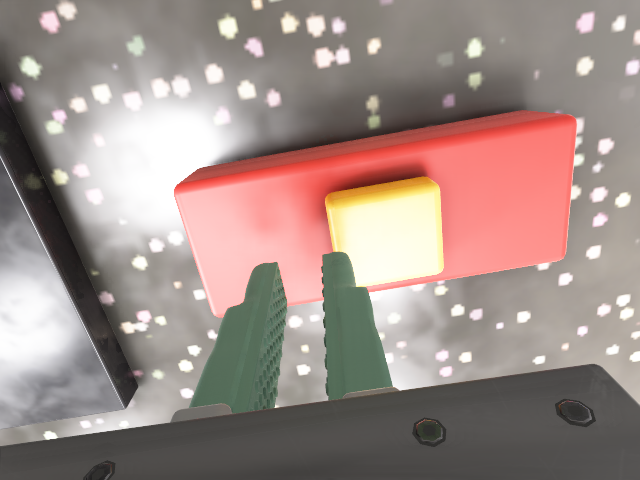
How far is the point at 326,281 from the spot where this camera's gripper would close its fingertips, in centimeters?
2.7

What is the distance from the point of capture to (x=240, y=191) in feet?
0.569

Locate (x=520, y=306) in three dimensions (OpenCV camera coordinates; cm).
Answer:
(13.8, 4.6, 25.8)

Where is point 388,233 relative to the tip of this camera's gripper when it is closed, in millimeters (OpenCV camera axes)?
(37, -19, 13)

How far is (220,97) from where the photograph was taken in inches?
7.90

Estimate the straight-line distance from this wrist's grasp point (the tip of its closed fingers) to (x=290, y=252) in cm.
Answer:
3.7

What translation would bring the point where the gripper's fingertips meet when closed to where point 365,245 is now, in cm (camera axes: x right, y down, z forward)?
(2.7, -1.3, 1.5)

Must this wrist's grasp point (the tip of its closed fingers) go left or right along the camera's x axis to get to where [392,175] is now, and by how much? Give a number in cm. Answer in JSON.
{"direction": "right", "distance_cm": 4.0}

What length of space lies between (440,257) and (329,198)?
0.189 ft

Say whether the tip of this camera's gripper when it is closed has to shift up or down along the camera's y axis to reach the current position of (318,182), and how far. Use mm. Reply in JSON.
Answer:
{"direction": "up", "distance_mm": 42}

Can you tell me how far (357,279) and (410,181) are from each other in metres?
0.050

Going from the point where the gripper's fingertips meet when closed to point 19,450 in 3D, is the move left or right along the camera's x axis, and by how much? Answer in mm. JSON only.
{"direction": "left", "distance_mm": 45}

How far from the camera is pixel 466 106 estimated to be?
8.17 inches

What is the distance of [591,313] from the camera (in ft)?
0.862

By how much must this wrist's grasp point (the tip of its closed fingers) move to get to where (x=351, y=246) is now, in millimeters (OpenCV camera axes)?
(20, -13, 15)

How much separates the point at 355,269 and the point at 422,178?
51mm

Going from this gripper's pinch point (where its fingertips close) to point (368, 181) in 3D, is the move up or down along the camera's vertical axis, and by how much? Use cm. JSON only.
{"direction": "up", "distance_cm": 4.3}

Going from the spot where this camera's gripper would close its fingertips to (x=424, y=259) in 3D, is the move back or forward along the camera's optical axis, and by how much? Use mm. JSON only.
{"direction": "forward", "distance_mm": 19}

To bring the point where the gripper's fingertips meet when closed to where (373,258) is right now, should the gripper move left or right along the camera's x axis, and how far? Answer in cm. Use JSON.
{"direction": "right", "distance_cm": 3.1}

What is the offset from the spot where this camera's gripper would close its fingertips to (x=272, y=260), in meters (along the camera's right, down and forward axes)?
(-0.017, -0.006, 0.036)
